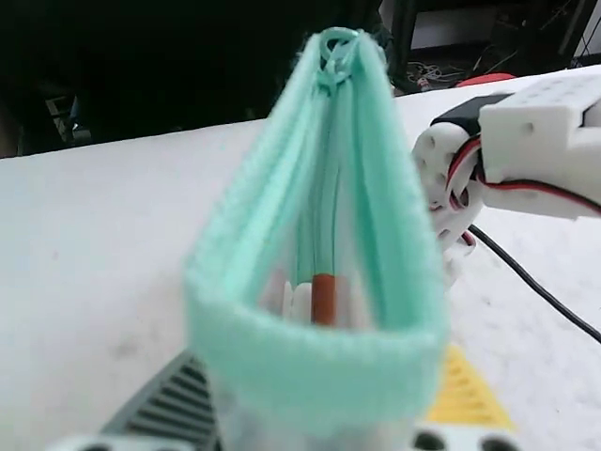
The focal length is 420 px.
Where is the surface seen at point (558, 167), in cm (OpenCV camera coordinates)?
(8.5, -1.9, 14.0)

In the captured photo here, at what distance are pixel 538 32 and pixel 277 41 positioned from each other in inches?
74.62

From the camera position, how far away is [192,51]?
0.514 meters

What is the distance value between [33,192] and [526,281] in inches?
17.50

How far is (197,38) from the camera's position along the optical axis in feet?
1.643

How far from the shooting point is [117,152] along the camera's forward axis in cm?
45.0

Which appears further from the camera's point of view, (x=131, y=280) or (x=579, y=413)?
(x=131, y=280)

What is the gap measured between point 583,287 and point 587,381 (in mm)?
85

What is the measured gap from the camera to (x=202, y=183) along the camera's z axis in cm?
41.9

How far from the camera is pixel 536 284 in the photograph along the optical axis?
1.081ft

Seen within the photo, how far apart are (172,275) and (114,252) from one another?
59mm

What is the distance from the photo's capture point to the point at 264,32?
518mm

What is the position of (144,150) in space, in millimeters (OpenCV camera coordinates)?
(-168, -79, 453)

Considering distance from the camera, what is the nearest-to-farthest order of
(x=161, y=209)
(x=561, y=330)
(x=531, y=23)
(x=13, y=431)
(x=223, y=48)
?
(x=13, y=431), (x=561, y=330), (x=161, y=209), (x=223, y=48), (x=531, y=23)

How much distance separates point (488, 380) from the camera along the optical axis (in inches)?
10.74

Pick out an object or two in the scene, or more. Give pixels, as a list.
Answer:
- orange-brown pen (323, 302)
- pouch (315, 366)

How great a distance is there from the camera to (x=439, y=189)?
0.577ft

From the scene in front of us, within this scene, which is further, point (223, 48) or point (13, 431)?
point (223, 48)
